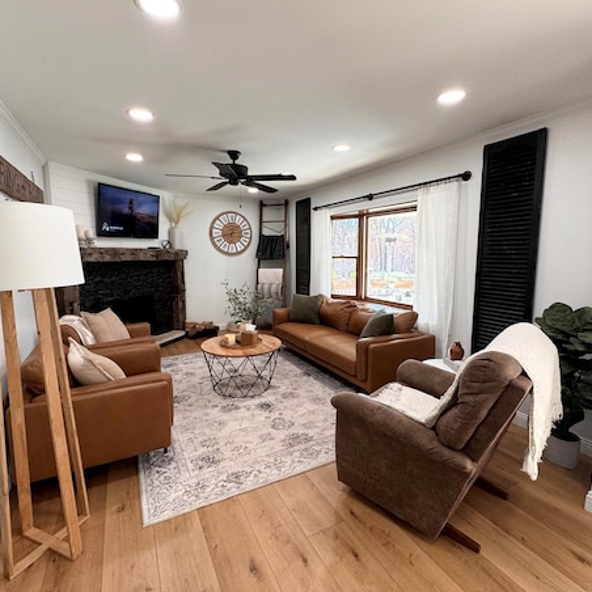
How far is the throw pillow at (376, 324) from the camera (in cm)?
337.9
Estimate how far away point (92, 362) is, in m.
2.088
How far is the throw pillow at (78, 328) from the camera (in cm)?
297.5
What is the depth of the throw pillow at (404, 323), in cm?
339.6
